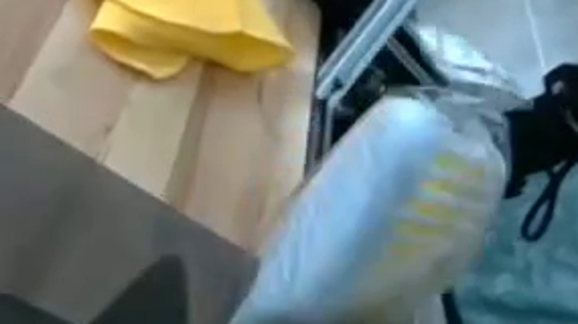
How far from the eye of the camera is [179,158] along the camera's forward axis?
1.123ft

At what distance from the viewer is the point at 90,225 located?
10.79 inches

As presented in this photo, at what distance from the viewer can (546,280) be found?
219.4cm

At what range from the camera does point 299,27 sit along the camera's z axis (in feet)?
1.697

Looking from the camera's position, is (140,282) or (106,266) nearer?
(140,282)

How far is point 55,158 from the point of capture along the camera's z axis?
275mm

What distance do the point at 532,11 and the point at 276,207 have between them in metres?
5.514

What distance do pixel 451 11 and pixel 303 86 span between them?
372.9 centimetres

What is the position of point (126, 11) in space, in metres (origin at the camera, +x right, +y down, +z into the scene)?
(-0.085, -0.079, 0.336)

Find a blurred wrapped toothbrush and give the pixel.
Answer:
(364,241)

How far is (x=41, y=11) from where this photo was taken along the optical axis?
30.6 centimetres

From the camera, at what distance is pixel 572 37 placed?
207.03 inches

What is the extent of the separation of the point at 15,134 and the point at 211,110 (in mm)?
141

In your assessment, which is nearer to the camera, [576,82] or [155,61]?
[155,61]

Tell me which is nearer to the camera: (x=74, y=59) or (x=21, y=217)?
(x=21, y=217)

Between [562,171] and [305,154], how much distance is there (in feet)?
1.094

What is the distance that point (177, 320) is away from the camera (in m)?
0.079

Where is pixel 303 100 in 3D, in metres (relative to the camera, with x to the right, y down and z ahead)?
(0.008, -0.043, 0.472)
